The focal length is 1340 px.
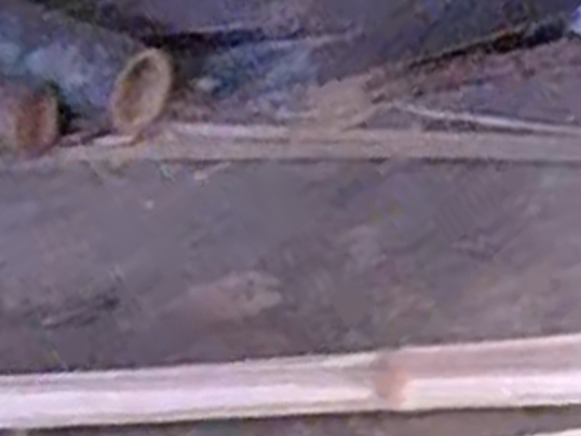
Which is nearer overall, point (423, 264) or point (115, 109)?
point (423, 264)

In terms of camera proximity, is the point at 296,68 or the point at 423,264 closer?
the point at 423,264

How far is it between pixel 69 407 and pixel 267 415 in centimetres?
12.6

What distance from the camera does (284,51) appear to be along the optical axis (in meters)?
1.180

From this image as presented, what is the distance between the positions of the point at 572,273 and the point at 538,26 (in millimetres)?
307

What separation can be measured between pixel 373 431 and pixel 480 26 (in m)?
0.473

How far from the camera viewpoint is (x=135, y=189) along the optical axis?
1039mm

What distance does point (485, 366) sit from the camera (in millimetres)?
812

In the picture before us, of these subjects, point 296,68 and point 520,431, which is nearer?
point 520,431

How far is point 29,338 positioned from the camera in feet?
2.986

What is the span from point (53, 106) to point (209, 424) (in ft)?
1.249

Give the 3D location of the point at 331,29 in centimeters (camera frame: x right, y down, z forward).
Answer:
(3.6, -16.3, 117.7)

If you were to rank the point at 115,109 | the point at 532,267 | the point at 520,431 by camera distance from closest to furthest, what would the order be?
the point at 520,431, the point at 532,267, the point at 115,109

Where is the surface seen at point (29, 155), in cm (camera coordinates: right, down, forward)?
(-21.2, -5.1, 109.8)

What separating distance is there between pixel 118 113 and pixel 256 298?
0.871 feet

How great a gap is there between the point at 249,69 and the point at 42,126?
0.190 m

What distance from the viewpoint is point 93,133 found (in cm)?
110.6

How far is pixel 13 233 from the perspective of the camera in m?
1.028

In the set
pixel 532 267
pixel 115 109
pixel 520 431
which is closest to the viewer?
pixel 520 431

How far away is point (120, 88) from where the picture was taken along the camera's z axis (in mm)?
1126

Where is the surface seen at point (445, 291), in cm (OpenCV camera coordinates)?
(10.5, 5.0, 90.7)

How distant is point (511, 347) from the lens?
822 millimetres

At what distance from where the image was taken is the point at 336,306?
0.913m
